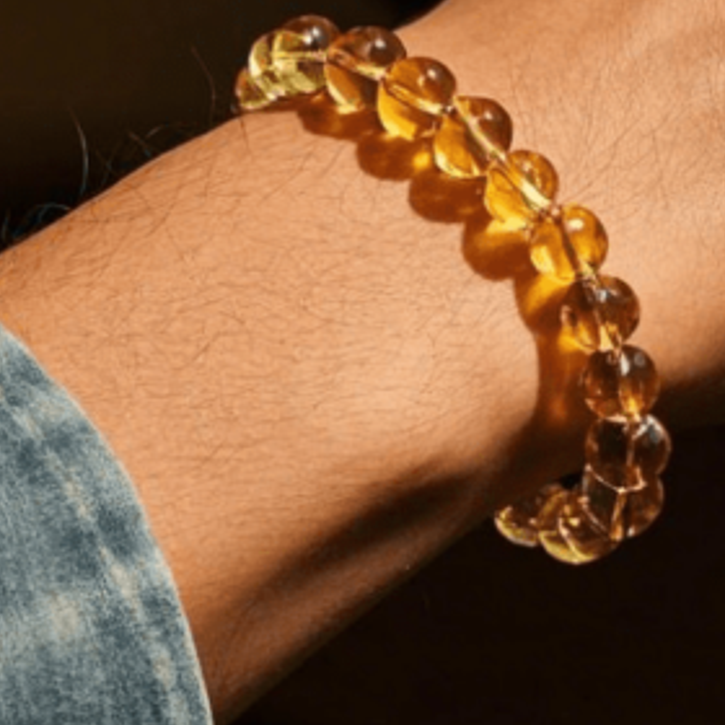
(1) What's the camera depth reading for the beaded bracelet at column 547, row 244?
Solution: Roughly 17.3 inches
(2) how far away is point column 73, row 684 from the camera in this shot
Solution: Roughly 16.0 inches
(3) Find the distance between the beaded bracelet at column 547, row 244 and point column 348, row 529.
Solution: Roughly 1.6 inches
